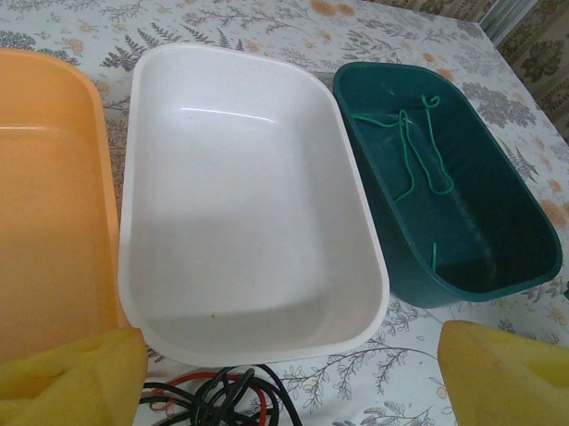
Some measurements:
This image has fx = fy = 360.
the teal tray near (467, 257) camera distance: 0.352m.
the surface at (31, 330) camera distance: 0.213m.
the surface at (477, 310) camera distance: 0.328m.
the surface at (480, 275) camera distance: 0.345m.
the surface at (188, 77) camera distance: 0.319m.
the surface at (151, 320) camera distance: 0.231m.
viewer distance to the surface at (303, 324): 0.269m.
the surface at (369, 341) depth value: 0.280m.
